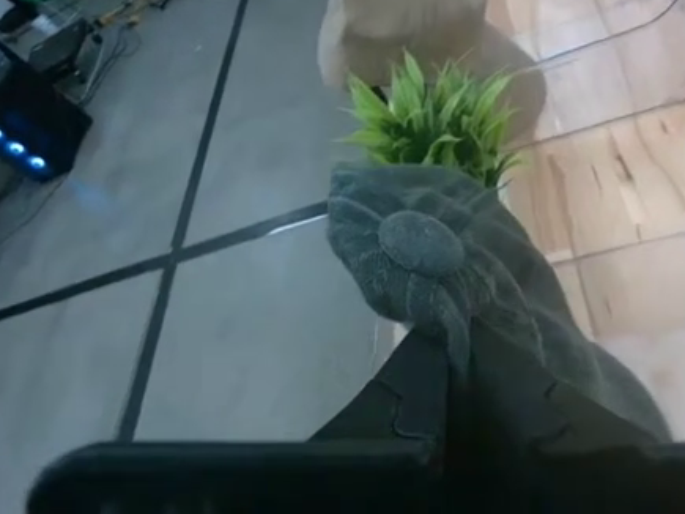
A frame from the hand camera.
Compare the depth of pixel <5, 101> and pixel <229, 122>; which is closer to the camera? pixel <229, 122>
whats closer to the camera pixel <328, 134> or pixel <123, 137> pixel <328, 134>
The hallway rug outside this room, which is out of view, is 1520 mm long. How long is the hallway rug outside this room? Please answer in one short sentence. The hallway rug is 1520 mm long.
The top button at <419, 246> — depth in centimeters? 10
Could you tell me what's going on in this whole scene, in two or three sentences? A dark gripper reaches in from the bottom of the view and meets a grey fabric item with a round piece on it. Just beyond it are a leafy green plant and something beige, with a pale wood-patterned surface on the right. On the left is a grey tiled floor with dark lines, along with a black box with blue lights and some cables.
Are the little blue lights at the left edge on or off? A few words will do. They are on
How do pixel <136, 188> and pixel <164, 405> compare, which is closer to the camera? pixel <164, 405>
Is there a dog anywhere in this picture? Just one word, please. No
